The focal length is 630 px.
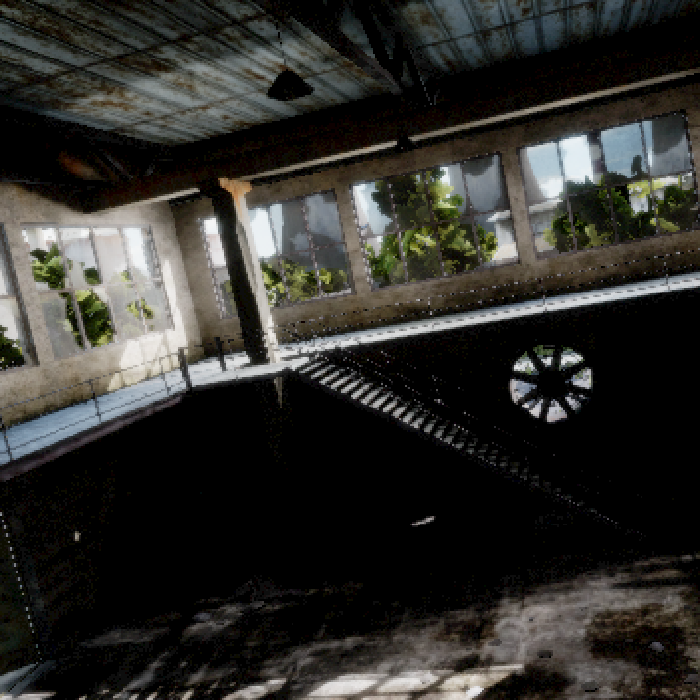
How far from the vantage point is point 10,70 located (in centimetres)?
1058

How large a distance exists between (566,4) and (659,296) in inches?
222

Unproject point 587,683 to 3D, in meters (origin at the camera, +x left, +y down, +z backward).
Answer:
(-2.96, 4.09, -7.75)

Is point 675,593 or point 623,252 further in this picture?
point 623,252

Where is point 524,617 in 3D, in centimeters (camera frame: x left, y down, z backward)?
(-264, 398, -947)

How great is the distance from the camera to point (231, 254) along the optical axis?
1324 centimetres

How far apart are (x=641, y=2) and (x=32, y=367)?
43.4ft

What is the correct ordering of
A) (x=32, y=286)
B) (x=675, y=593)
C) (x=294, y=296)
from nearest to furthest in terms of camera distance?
(x=675, y=593) → (x=32, y=286) → (x=294, y=296)

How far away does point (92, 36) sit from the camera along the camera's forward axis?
9717 millimetres

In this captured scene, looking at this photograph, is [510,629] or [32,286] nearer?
[510,629]

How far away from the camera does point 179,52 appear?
10701 millimetres

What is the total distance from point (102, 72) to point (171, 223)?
5964 millimetres

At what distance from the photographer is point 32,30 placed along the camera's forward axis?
9311 mm

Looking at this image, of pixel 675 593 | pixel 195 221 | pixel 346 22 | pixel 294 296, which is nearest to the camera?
pixel 675 593

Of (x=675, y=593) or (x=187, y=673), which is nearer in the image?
(x=675, y=593)

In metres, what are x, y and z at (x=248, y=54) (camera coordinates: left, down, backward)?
(1.71, -5.19, -11.16)

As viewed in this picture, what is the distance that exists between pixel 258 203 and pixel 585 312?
28.3 feet

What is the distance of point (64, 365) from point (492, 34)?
34.3ft

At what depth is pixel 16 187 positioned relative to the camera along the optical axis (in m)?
12.7

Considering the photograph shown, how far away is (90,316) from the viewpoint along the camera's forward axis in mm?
46352

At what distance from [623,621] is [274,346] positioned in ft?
27.2

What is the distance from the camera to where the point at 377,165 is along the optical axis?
15.0 m

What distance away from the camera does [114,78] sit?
11.5 m
